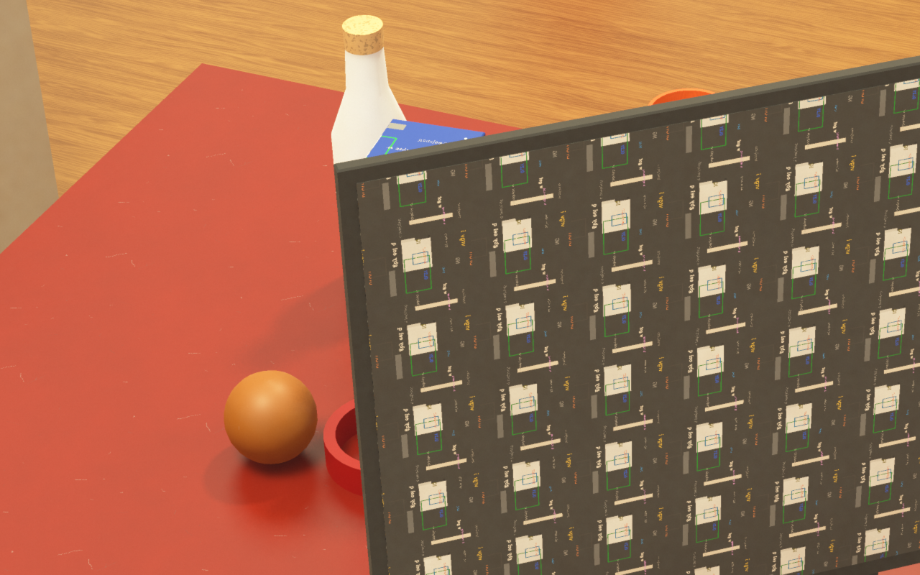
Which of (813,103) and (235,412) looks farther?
(235,412)

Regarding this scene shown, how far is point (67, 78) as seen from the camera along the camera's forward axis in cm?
401.0

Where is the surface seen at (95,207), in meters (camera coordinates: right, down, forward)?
(-0.303, -0.067, 2.063)

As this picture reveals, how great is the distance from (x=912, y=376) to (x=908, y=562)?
0.458 feet

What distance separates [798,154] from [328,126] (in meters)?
0.929

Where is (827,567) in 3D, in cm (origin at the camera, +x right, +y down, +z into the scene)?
(21.4, 16.3, 144.4)

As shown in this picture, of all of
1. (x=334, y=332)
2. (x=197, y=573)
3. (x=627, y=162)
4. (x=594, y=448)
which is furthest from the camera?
(x=334, y=332)

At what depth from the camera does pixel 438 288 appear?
1257 millimetres

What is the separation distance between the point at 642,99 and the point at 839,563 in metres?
2.473

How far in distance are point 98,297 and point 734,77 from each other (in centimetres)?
211.5

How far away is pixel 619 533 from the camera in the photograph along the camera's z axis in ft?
4.543

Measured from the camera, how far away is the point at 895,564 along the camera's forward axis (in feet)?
4.786

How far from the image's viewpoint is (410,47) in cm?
404.1

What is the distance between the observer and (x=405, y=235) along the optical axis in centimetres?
123.3

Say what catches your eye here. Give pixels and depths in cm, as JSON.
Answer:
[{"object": "ball", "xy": [270, 417], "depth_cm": 173.3}]

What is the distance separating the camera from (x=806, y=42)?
13.110ft

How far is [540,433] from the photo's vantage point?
132.8cm

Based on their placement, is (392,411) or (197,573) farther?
(197,573)
